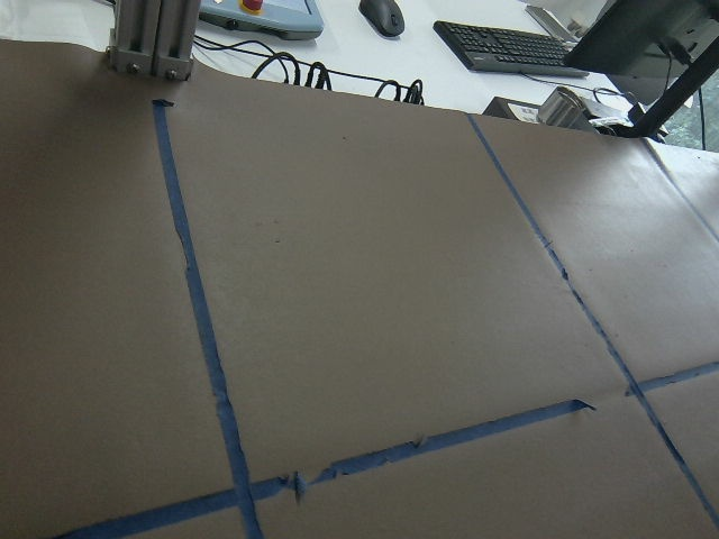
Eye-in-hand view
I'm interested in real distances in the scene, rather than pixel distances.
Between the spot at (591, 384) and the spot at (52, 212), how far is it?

47.2 centimetres

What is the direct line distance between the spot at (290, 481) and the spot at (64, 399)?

14.0 centimetres

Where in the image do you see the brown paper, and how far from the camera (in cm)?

(361, 282), 44.4 centimetres

